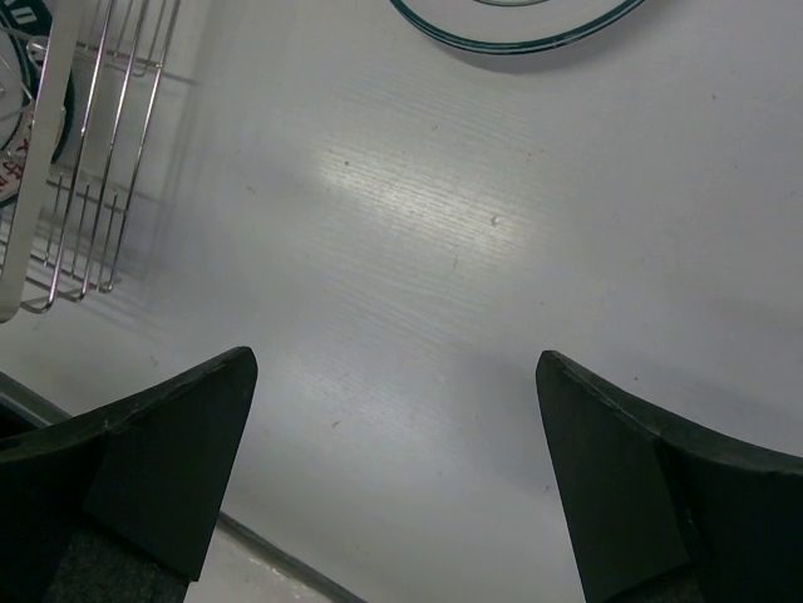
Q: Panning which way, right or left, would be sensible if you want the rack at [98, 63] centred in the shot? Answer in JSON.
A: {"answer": "left"}
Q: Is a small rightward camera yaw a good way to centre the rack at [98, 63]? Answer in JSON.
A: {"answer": "no"}
